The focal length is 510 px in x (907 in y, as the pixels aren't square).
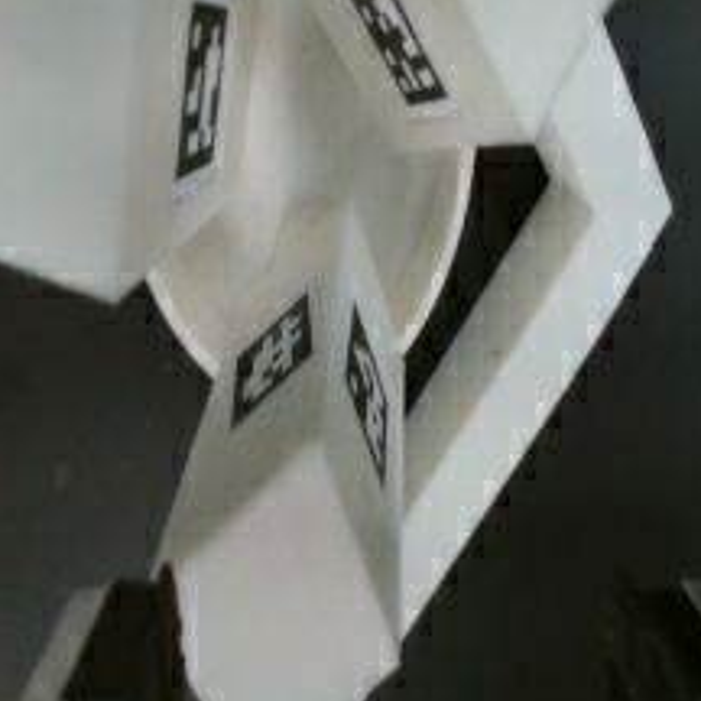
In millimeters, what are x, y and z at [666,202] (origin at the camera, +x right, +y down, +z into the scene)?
(100, -26, 161)

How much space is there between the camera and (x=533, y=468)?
212 millimetres

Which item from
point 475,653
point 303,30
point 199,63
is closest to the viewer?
point 199,63

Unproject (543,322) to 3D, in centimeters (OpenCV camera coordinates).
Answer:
(6.2, -0.5, 16.5)

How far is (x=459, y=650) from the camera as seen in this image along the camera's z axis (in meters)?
0.228

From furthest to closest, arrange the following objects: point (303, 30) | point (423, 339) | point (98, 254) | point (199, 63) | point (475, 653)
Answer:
point (475, 653) > point (423, 339) > point (303, 30) > point (199, 63) > point (98, 254)

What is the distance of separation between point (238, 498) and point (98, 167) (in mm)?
38

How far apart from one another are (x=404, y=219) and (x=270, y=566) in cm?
9.8

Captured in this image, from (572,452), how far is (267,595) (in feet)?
0.525

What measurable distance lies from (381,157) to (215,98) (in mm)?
67

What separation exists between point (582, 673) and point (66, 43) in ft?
0.814

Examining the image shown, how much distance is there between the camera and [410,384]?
0.197 meters

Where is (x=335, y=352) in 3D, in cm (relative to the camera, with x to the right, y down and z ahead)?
(-0.3, 0.0, 10.6)

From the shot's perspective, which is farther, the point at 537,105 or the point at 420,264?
the point at 420,264

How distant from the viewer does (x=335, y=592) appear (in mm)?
96

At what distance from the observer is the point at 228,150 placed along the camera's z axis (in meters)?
0.131

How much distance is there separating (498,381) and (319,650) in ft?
0.299

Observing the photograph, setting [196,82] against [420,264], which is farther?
[420,264]

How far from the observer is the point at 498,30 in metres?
0.083

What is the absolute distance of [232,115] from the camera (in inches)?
5.08

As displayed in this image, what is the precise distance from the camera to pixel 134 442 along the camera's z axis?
0.189 meters

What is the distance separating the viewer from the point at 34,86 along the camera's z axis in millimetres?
76

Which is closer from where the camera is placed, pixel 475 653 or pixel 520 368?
pixel 520 368
